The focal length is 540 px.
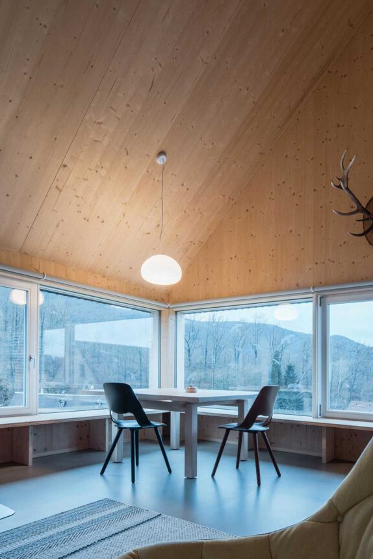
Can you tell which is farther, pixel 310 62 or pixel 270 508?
pixel 310 62

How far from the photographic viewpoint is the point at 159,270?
5.16 meters

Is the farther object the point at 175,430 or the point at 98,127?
the point at 175,430

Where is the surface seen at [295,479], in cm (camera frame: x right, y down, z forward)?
(92, 166, 460)

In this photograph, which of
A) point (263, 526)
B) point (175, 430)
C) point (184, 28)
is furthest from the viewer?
point (175, 430)

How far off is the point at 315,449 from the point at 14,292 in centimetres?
347

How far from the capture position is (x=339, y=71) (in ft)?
18.7

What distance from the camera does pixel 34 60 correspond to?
12.5ft

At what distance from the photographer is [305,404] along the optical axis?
5882 mm

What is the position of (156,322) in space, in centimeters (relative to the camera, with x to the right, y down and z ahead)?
(-39, 57, 726)

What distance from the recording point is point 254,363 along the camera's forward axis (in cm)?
645

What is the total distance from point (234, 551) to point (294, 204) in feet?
16.4

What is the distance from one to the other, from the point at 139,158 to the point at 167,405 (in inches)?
91.7

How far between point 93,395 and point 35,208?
232cm

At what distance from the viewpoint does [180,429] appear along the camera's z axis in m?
6.60

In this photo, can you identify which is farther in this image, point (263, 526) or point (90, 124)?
point (90, 124)

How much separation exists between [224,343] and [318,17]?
3.81 metres

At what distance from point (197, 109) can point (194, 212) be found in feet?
4.86

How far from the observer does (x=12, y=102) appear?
13.1 feet

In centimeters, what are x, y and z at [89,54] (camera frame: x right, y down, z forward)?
(-74, -171, 402)

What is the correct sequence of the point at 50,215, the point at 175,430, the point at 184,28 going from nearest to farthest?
1. the point at 184,28
2. the point at 50,215
3. the point at 175,430

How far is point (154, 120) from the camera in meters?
4.92

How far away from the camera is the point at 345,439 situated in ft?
18.0
